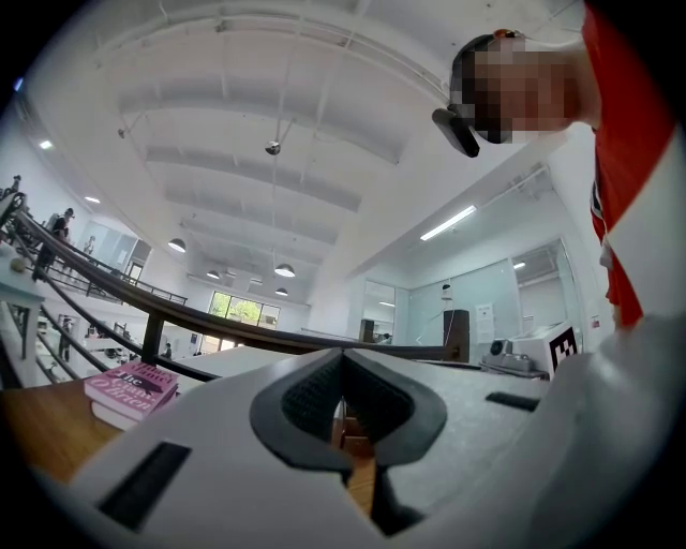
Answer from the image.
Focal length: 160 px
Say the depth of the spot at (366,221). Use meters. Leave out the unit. 2.99
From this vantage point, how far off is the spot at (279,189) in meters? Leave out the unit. 3.19
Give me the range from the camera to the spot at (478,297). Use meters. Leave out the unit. 2.73
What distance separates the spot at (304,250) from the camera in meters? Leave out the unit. 5.36
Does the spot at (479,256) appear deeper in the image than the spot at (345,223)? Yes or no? No.
